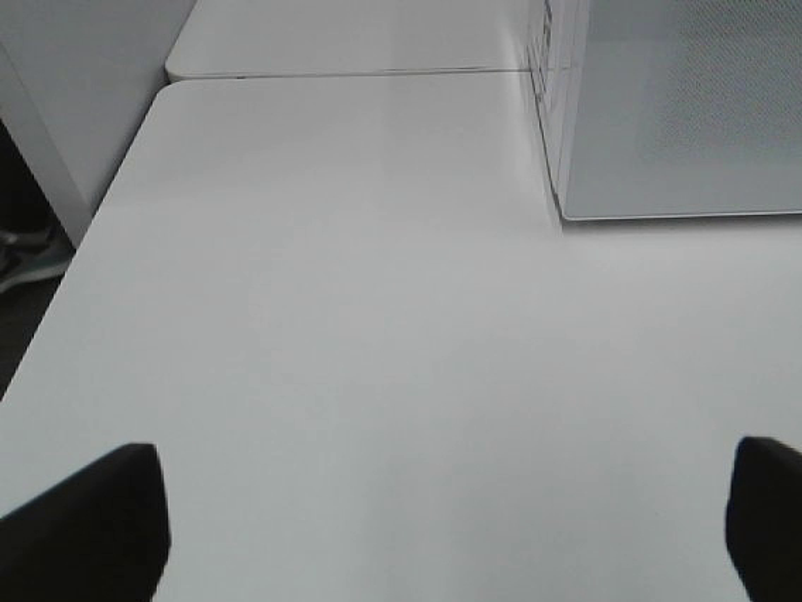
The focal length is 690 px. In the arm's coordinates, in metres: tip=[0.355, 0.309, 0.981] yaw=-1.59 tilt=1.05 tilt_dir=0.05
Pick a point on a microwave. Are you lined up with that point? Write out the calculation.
Microwave: at (727, 106)
Going straight down, the gripper lands: below the picture
Offset right in the picture ~ 0.158 m
Offset up in the picture ~ 0.319 m
Picture right, in the arm's axes = (cos(yaw), sin(yaw)) = (cos(-1.59), sin(-1.59)) = (-0.019, -1.000)
Picture up, in the arm's axes = (-sin(yaw), cos(yaw)) = (1.000, -0.019)
Move = offset right * picture right + offset up * picture up = 0.158 * (-0.019, -1.000) + 0.319 * (1.000, -0.019) = (0.316, -0.164) m
New position = tip + move = (0.355, 0.309) + (0.316, -0.164) = (0.671, 0.145) m
Length of the move = sqrt(0.316**2 + (-0.164)**2) = 0.356 m
Lined up (within 0.02 m)? 0.356 >= 0.02, so no
